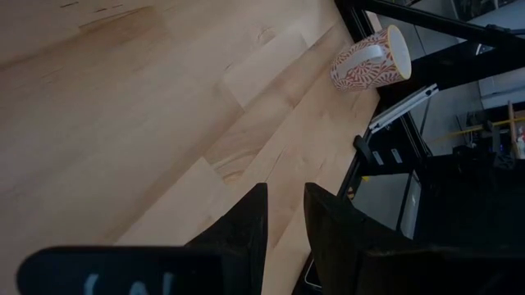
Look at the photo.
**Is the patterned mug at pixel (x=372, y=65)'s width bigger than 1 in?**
Yes

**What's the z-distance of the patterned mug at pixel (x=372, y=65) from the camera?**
Approximately 0.395 m.

